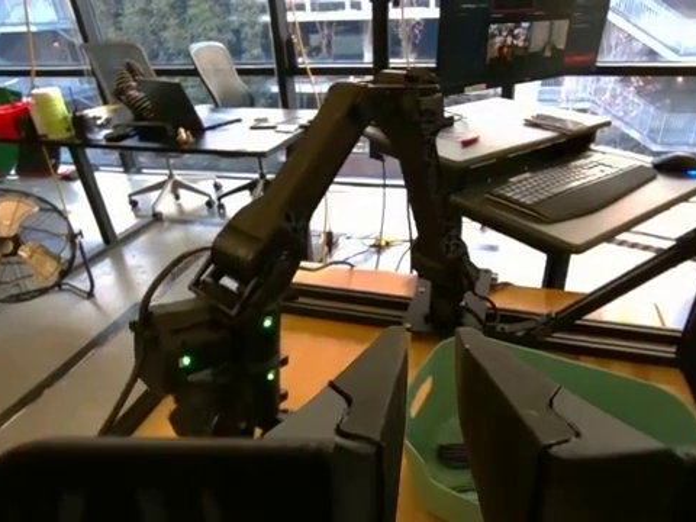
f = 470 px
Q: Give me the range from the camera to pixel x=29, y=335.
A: Roughly 2.39 meters
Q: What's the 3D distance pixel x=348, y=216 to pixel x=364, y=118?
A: Roughly 2.64 meters
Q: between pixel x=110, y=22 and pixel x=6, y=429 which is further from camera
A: Pixel x=110, y=22
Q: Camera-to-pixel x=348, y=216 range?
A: Roughly 3.13 meters
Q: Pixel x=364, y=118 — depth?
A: Roughly 0.49 meters
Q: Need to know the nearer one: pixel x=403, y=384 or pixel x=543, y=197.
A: Pixel x=403, y=384
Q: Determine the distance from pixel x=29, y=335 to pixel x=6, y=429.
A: Roughly 0.64 meters
